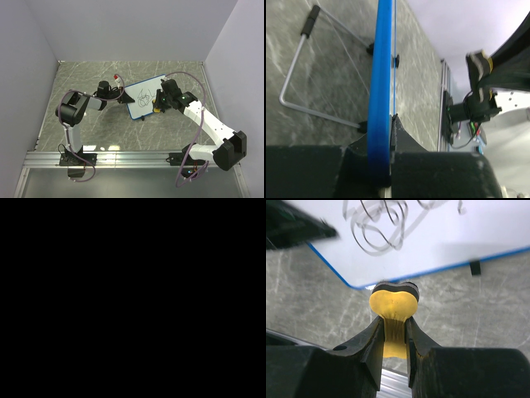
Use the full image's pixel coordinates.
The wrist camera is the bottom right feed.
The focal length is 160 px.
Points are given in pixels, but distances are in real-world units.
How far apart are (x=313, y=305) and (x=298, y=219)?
9.44 inches

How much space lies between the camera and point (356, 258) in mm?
243

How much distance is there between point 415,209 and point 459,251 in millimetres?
86

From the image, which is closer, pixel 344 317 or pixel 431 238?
pixel 431 238

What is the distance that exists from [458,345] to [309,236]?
29.6 centimetres

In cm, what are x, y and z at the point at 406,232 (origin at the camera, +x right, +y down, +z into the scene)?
(0.6, -8.4, 20.5)

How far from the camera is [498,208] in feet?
0.582

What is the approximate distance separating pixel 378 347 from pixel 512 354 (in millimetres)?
81

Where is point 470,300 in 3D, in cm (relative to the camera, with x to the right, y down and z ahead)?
(11.6, 0.4, 27.2)

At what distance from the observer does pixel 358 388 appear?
0.217 feet

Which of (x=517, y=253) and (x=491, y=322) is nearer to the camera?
(x=517, y=253)

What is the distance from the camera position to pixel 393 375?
0.365 meters

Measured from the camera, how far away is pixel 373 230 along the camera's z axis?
0.207 meters

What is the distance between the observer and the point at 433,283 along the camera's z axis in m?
0.283

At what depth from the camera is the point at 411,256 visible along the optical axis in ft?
0.771

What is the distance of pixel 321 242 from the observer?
0.225 m

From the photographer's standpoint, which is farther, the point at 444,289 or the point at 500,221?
the point at 444,289

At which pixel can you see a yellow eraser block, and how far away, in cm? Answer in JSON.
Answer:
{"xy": [393, 303], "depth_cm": 11.8}
